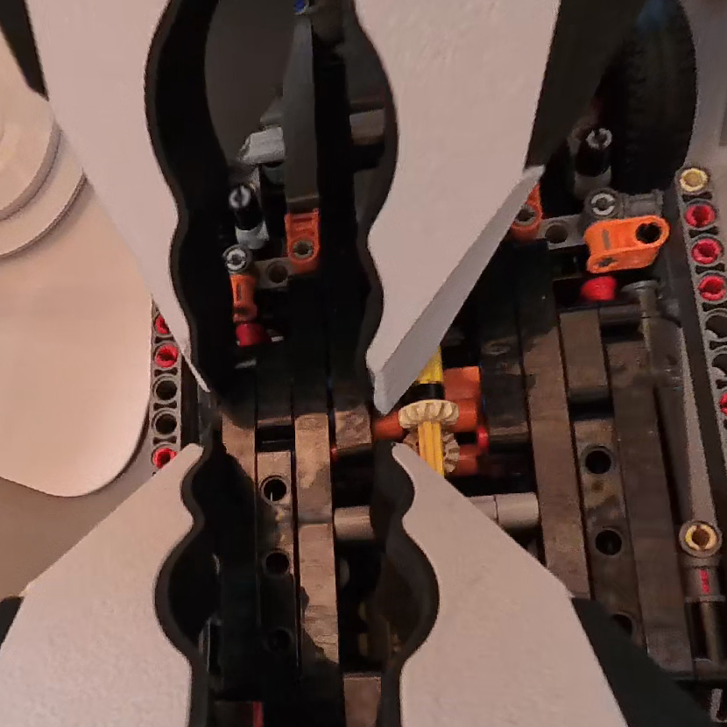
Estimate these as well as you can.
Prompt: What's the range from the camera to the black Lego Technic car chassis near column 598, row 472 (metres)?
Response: Looks like 0.147 m.

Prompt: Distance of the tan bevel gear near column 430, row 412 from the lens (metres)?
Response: It's roughly 0.148 m from the lens.

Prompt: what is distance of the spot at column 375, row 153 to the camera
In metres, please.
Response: I'd say 0.179 m.

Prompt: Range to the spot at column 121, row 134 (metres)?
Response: I'd say 0.116 m.

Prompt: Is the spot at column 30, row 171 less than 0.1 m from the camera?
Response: No.

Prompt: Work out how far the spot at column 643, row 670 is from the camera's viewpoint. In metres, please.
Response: Close to 0.079 m.

